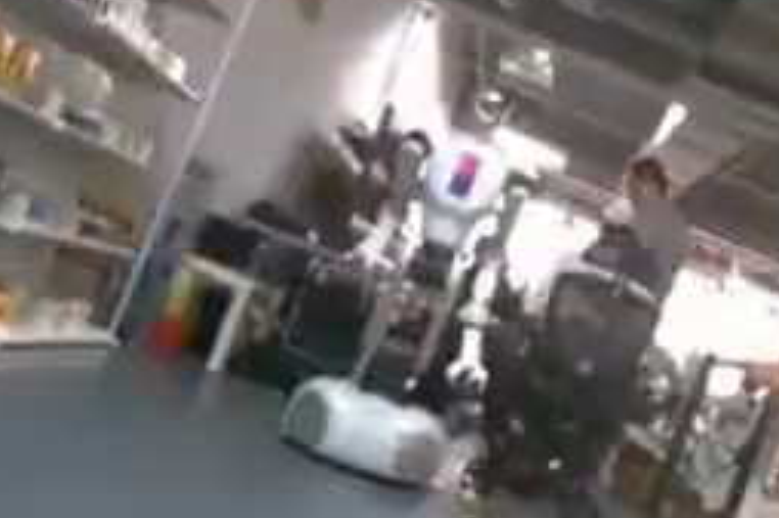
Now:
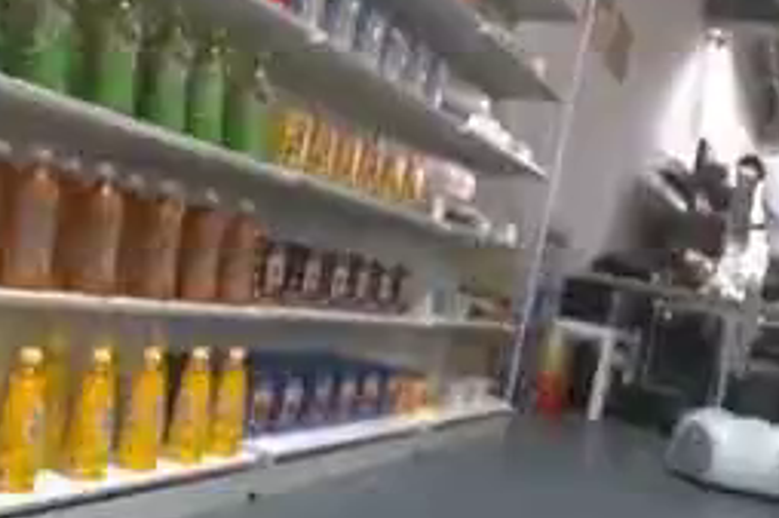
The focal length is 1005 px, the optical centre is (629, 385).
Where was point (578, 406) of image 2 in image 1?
[198, 352]
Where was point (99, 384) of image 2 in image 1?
out of view
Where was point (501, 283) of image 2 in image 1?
[127, 204]
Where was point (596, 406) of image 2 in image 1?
[219, 356]
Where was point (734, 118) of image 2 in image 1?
[432, 94]
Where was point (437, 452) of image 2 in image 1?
[3, 374]
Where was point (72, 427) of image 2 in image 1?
out of view
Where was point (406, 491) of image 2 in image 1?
out of view
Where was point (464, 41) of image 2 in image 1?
out of view
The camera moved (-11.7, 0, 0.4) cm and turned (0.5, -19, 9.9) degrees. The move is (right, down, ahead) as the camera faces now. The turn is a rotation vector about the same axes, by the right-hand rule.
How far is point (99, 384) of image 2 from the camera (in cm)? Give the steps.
In image 1: out of view, so can't triangulate
Estimated depth ≈ 159.0 cm
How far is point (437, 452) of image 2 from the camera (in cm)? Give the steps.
In image 1: (3, 374)
Lens distortion: too large to triangulate
Estimated depth ≈ 304.0 cm
